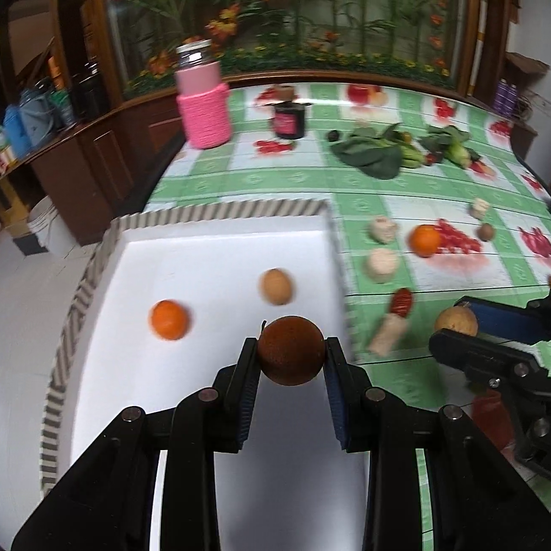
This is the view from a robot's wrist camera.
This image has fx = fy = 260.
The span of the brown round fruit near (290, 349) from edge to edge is 3cm.
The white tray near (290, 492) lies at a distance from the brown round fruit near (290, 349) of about 11cm.
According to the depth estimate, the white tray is 12cm from the camera.
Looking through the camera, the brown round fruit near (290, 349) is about 10cm away.
